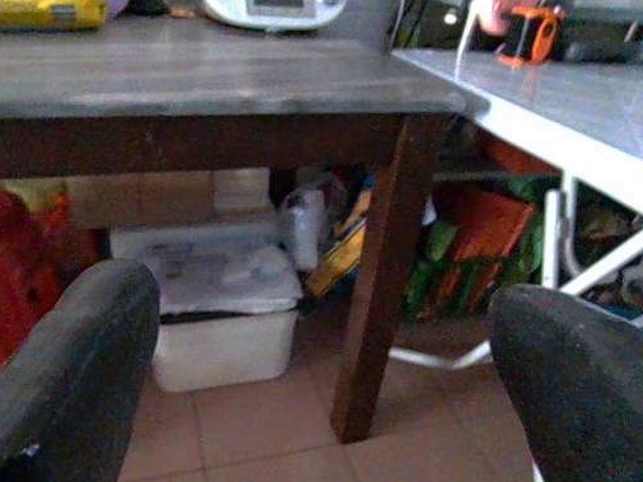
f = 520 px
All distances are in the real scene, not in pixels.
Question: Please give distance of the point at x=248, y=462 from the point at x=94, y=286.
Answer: 96.7cm.

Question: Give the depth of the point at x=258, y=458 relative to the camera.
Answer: 96.2cm.

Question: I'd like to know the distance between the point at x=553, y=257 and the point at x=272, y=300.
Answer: 49.8cm.

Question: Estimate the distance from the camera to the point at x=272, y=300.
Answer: 99.4cm.

